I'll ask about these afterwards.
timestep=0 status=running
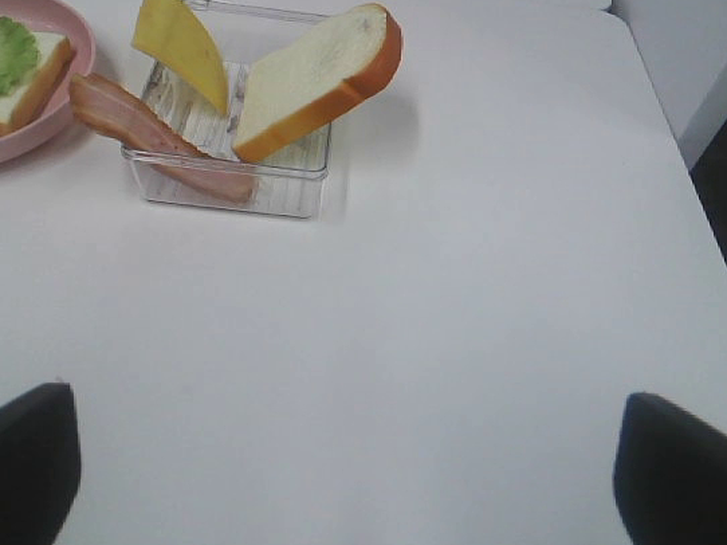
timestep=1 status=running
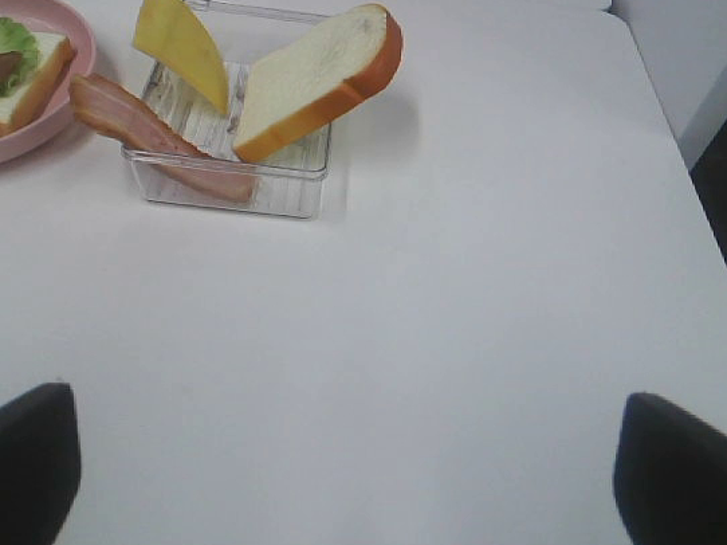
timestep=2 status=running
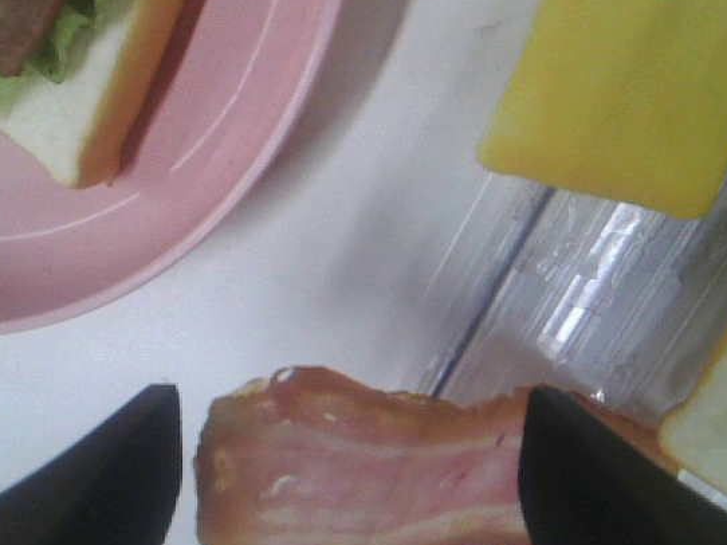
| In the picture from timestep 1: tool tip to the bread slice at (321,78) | 362 mm |
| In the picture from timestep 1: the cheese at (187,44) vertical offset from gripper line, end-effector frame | 44 mm up |
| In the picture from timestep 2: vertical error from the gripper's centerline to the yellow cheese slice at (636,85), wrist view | 59 mm up |
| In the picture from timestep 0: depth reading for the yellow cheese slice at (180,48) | 492 mm |
